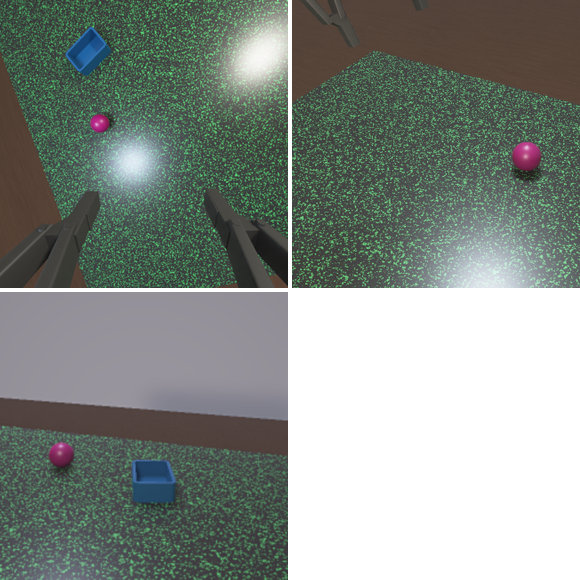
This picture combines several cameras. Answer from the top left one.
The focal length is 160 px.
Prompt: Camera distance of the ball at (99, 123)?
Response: The ball at (99, 123) appears at a camera distance of 357 millimeters.

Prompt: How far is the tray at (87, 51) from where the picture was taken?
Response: Relative to the camera, the tray at (87, 51) sits at a depth of 396 millimeters.

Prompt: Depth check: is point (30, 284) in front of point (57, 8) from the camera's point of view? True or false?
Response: false

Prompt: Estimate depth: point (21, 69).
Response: The depth at point (21, 69) is 443 millimeters.

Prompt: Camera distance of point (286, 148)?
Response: By my estimate, point (286, 148) is 314 millimeters from the camera.

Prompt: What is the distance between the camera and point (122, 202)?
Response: The photo places point (122, 202) at a depth of 397 millimeters.

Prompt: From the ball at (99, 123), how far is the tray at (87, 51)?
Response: The distance from the ball at (99, 123) to the tray at (87, 51) is 190 millimeters.

